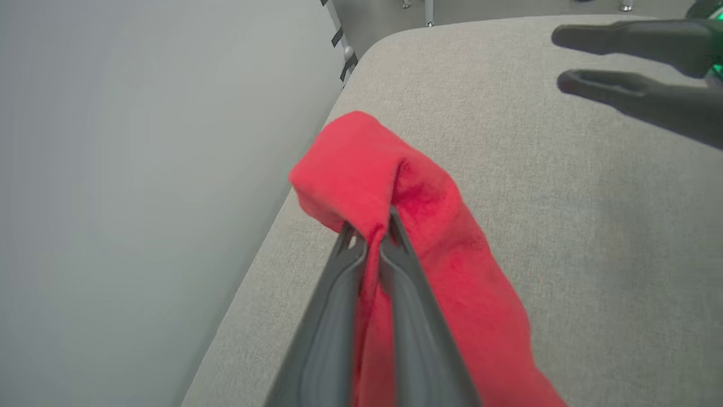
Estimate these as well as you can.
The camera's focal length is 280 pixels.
1. i need the depth for the point at (65, 220)
Give it in centimeters. Roughly is fine.
32 centimeters
2. Quick check: how far is the point at (398, 81) from the point at (479, 57) in centimeters? Roughly is fine.
12 centimeters
3. What's the straight distance from the point at (93, 58) over to the point at (517, 186) in centimeters? Roughly is fine.
51 centimeters
4. What's the camera depth reading for the point at (580, 327) in centimeters? Roughly is fine.
21 centimeters
5. Between the point at (398, 81) and the point at (517, 186), which is further from where the shot was taken?
the point at (398, 81)
6. How far into the scene is the point at (479, 57), counting from the camera in centimeters? Roughly is fine.
40 centimeters
